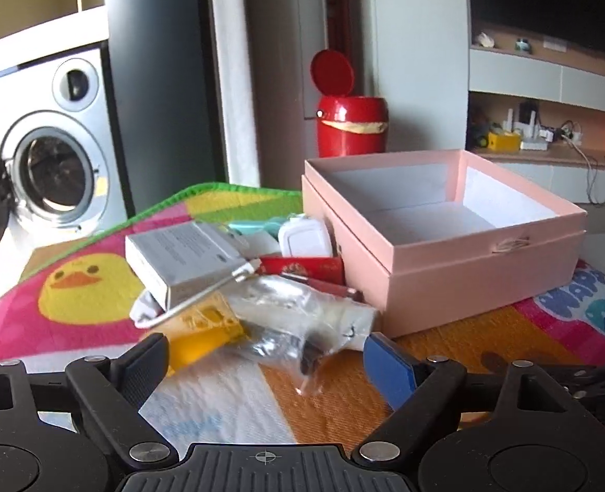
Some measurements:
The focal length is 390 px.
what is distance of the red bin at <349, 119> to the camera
Approximately 1209 mm.
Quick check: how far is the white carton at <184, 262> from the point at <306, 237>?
It's about 98 mm.
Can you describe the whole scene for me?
A pile of small items, including a boxy carton and some clear plastic packaging, lies beside an open box on a colourful patterned cloth. Behind it are a front-loading washing machine, a bin with its lid up and some wall shelves. Black gripper parts show along the bottom of the view.
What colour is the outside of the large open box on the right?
The outside of the box is pink.
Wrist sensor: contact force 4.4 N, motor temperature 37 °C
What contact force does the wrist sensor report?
4.4 N
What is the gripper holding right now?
Nothing, it looks empty.
